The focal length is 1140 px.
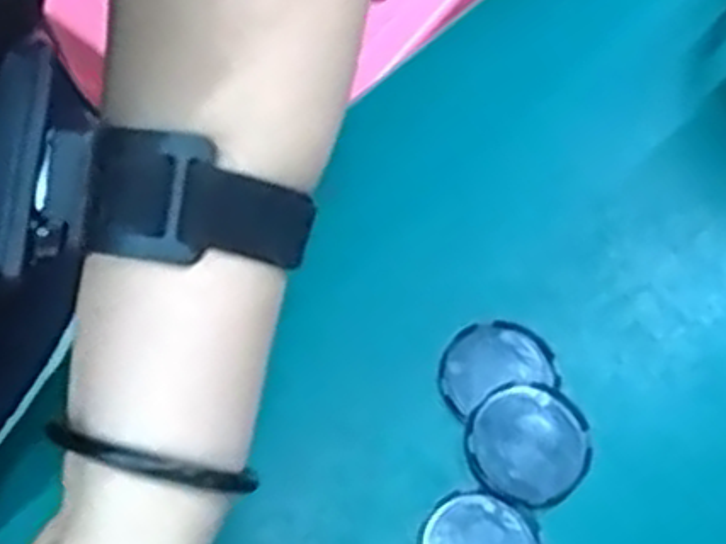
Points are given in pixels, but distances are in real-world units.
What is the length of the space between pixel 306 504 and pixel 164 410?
18.8 centimetres

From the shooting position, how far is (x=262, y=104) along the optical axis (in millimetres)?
301

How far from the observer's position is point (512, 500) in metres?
0.483

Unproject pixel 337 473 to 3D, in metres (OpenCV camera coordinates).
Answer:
(-0.011, 0.085, 0.484)

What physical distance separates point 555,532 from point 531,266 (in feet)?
0.390

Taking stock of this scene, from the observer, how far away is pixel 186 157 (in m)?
0.301

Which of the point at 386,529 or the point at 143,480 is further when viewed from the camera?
the point at 386,529

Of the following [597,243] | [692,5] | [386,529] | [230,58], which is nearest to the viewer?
[230,58]

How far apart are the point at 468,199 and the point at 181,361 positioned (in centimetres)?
26.2

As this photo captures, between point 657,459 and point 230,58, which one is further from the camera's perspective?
point 657,459

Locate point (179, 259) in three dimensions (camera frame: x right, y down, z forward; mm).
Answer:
(-49, -3, 301)

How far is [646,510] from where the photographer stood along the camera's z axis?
486 mm

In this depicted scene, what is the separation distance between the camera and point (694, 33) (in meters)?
0.586

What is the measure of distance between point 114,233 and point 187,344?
3.5 centimetres

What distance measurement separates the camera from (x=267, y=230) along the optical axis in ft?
1.024

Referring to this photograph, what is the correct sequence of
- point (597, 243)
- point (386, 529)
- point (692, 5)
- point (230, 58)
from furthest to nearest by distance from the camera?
point (692, 5) > point (597, 243) > point (386, 529) > point (230, 58)

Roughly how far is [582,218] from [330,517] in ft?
0.604

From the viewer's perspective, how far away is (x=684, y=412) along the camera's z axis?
506 mm

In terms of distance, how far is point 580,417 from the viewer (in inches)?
19.51

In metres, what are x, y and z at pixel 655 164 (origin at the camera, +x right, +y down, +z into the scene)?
(0.141, -0.052, 0.560)

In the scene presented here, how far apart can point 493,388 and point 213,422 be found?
21.6cm

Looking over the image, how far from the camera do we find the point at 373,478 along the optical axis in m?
0.485

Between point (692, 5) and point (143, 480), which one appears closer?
point (143, 480)
